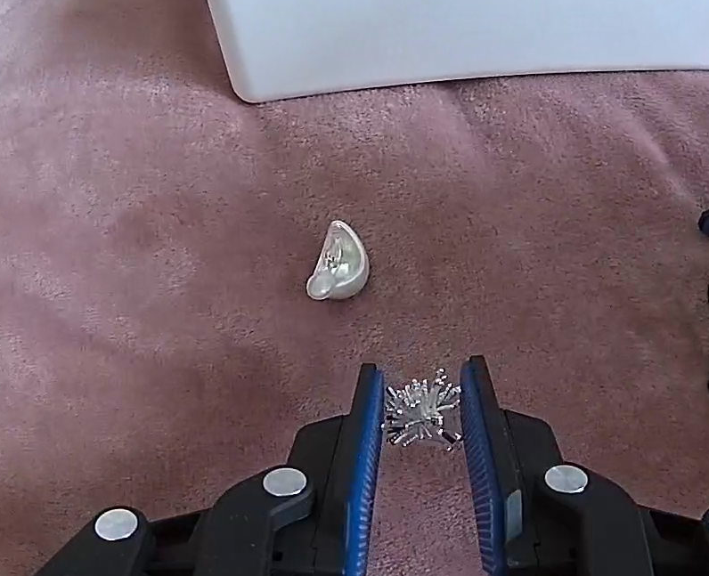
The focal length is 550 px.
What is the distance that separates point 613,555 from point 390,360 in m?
0.109

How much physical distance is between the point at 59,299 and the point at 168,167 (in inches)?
2.52

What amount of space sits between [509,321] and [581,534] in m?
0.106

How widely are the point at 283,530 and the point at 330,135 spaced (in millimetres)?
159

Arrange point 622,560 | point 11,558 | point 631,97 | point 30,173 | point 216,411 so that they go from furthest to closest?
point 631,97 > point 30,173 > point 216,411 > point 11,558 > point 622,560

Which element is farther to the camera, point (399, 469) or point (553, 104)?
point (553, 104)

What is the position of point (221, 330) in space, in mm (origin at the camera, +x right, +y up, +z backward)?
(-42, -14, -168)

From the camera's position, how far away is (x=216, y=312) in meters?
0.171

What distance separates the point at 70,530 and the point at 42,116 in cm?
16.1

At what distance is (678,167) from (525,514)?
176mm

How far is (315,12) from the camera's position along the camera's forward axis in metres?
0.178

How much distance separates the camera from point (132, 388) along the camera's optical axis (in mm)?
151

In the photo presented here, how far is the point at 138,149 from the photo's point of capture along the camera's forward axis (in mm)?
193

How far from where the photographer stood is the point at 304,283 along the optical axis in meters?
0.179

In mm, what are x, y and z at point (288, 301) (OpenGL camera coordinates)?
(-21, -4, -175)

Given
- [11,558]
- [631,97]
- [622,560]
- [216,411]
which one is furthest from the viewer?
[631,97]

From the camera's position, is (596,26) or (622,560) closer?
(622,560)

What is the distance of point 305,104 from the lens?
0.213 m

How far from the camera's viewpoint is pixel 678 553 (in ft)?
0.215

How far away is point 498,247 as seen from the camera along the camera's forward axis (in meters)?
0.181

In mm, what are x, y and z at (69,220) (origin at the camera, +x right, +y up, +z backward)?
(-101, 22, -173)

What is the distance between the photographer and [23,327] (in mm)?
150

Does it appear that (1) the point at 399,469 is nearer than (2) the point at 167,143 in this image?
Yes
